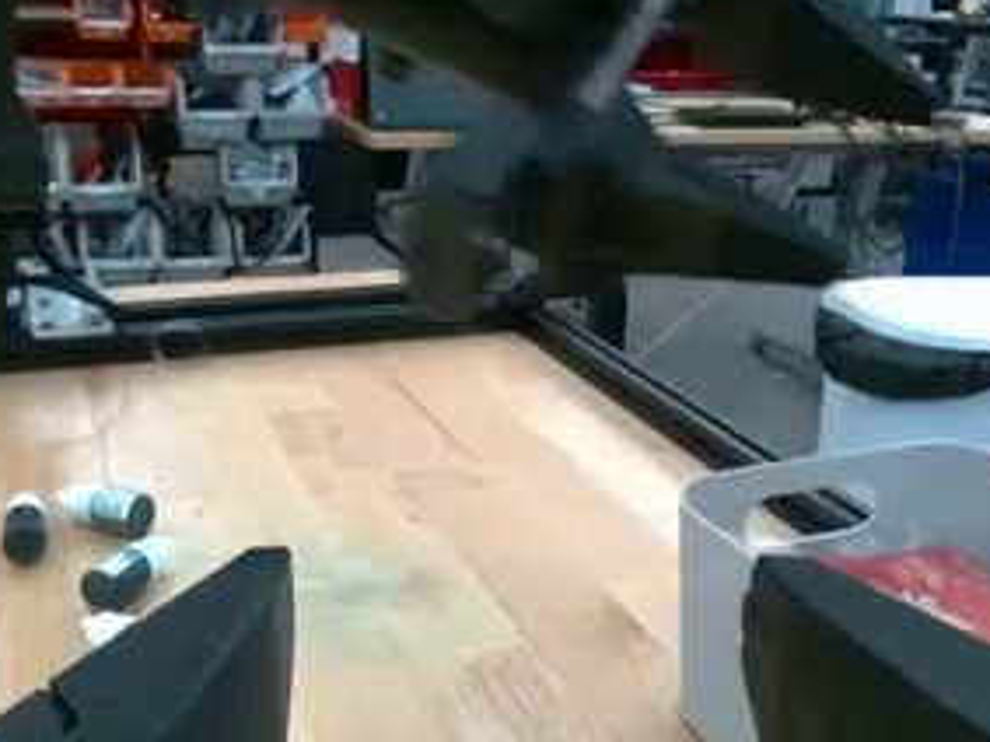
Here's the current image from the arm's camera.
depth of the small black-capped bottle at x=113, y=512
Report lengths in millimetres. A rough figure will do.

502 mm

